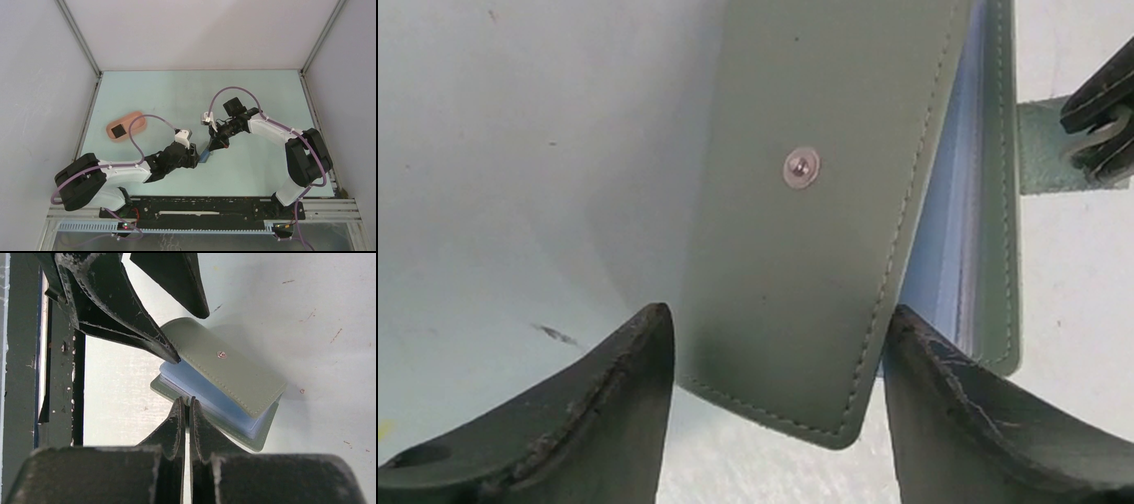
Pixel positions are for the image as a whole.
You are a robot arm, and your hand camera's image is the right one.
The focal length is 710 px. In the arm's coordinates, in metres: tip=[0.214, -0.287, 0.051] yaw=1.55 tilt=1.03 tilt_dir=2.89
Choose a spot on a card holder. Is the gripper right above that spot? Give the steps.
Card holder: pixel (831, 187)
Where the gripper would land: (776, 322)
Gap right in the picture: about 0.006 m
Gap up in the picture: about 0.027 m
Picture right, in the arm's axes = (cos(yaw), sin(yaw)) = (cos(1.55), sin(1.55)) = (0.021, 1.000)
Picture up, in the arm's axes = (-sin(yaw), cos(yaw)) = (-1.000, 0.021)
Move = gap right * picture right + gap up * picture up = 0.006 * (0.021, 1.000) + 0.027 * (-1.000, 0.021) = (-0.027, 0.007) m
Target = tip + move = (0.214, -0.287) + (-0.027, 0.007) = (0.187, -0.280) m
Length of the move = sqrt((-0.027)^2 + 0.007^2) = 0.028 m
Lined up (within 0.02 m)? 0.028 >= 0.02, so no
